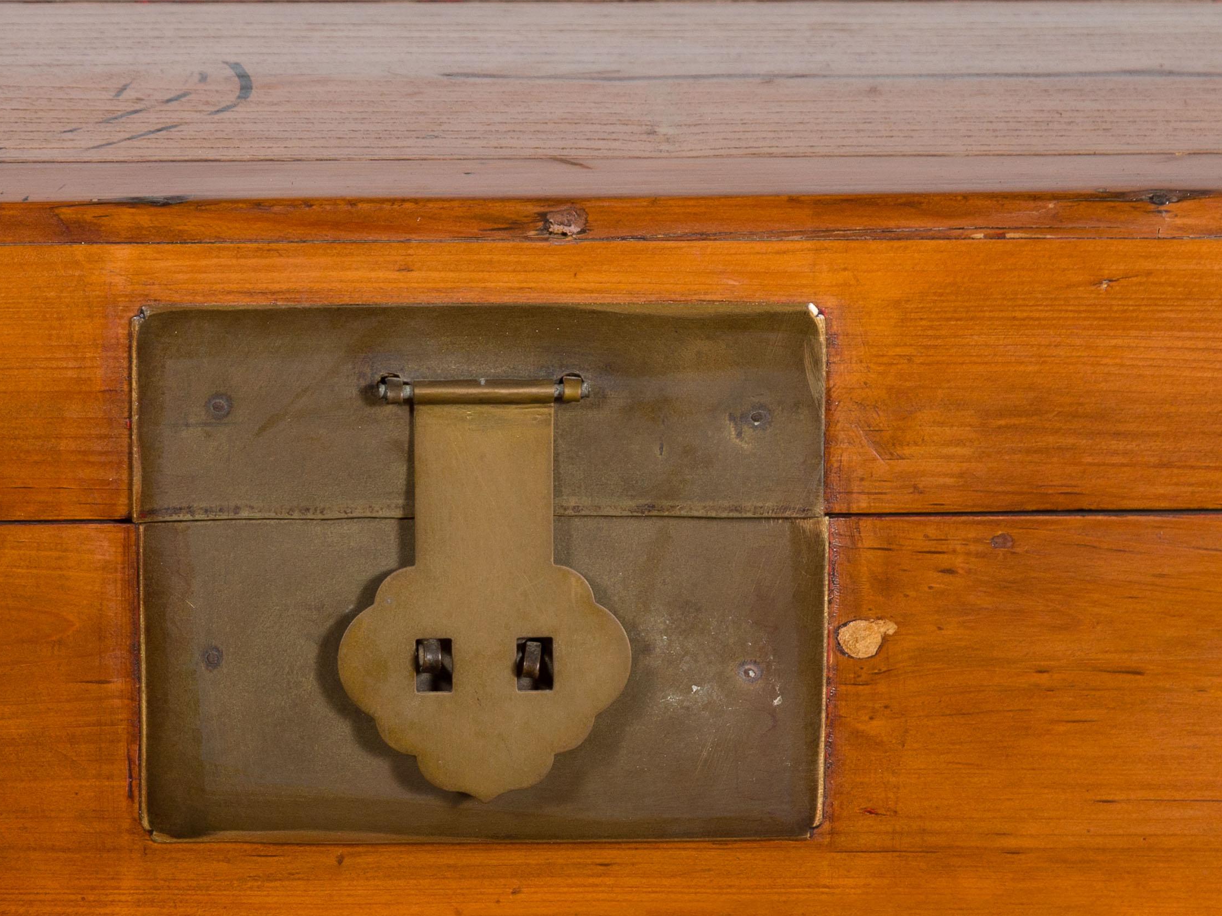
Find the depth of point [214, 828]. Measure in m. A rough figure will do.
0.45

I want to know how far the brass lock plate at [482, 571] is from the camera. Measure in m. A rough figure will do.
0.44

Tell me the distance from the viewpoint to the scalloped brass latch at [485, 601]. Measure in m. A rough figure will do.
0.44

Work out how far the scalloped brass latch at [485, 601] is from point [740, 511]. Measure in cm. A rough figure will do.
5

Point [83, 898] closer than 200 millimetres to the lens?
No.

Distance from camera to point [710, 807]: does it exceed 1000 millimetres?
No.

